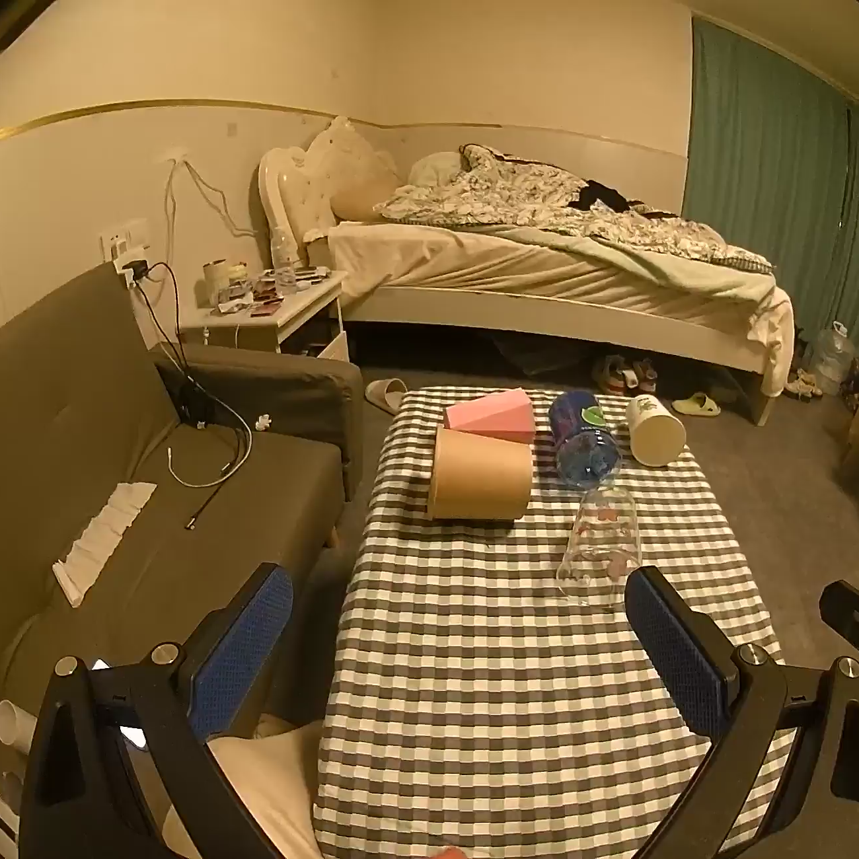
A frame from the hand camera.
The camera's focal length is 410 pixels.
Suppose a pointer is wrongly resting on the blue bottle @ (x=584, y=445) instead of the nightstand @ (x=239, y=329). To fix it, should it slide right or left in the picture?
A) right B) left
B
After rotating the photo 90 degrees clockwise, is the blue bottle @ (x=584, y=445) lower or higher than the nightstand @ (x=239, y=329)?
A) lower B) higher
A
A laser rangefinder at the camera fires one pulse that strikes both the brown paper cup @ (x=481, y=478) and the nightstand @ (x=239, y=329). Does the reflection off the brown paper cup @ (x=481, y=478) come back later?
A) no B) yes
A
